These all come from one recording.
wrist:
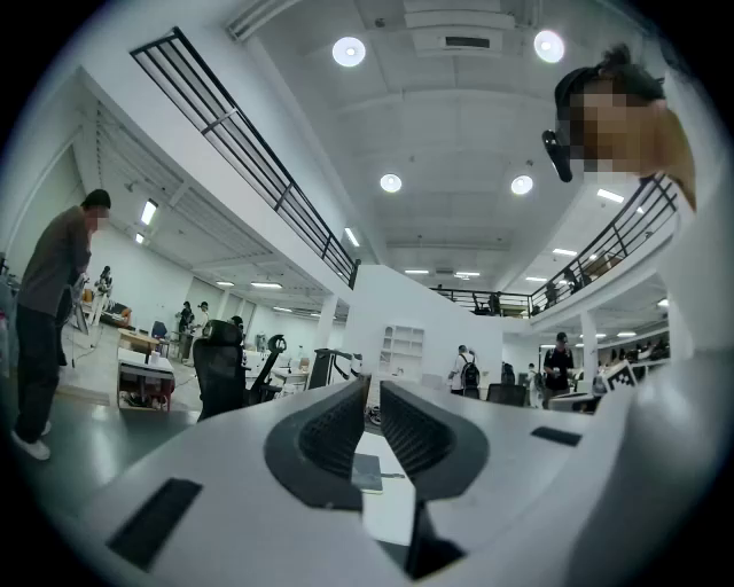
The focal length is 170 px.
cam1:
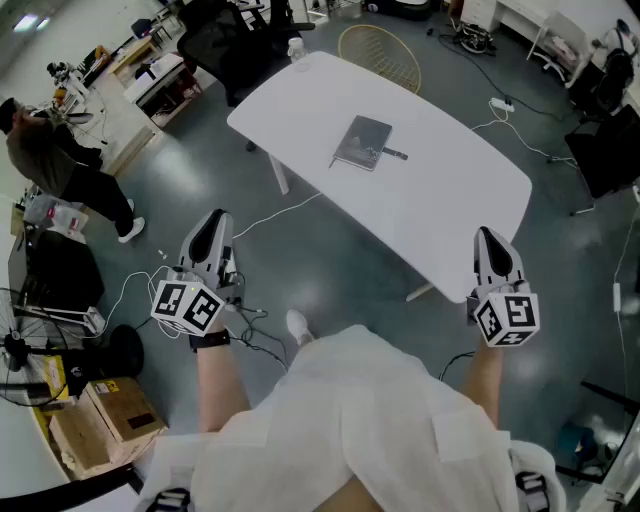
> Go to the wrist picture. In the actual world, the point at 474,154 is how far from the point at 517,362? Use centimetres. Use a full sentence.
The real-world distance between the point at 474,154 and the point at 517,362 is approximately 632 centimetres.
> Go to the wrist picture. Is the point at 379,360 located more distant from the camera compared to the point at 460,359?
yes
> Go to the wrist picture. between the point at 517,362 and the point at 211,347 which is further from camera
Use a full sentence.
From the camera's viewpoint, the farther of the point at 517,362 and the point at 211,347 is the point at 517,362.
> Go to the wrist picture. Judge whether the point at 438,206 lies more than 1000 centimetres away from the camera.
no
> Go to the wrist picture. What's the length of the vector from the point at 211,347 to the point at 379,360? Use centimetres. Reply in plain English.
Straight-line distance, the point at 211,347 to the point at 379,360: 348 centimetres.
